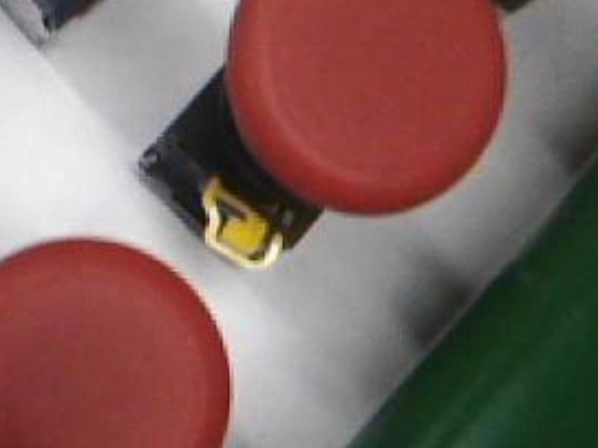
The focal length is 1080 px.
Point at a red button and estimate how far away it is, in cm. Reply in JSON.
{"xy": [367, 56], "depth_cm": 14.1}
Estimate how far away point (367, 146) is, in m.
0.140
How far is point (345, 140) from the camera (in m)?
0.140
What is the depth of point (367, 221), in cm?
21.9
